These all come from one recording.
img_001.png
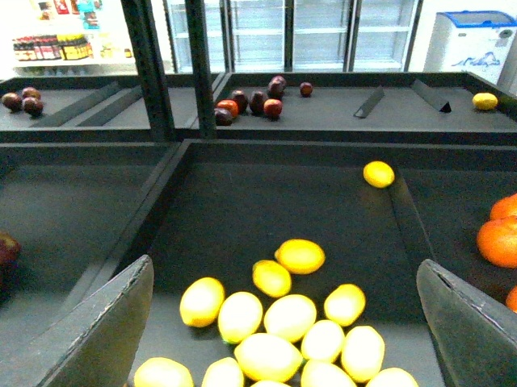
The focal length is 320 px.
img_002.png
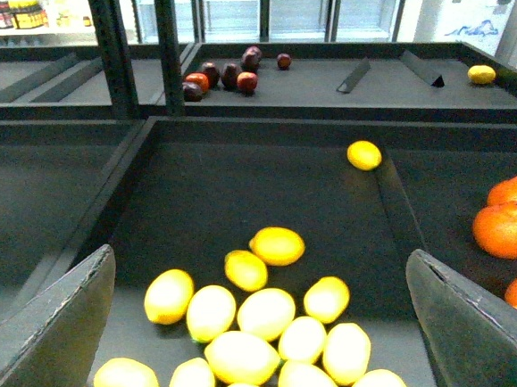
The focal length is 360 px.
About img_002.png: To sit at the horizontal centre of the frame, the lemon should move left.
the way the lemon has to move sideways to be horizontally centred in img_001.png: left.
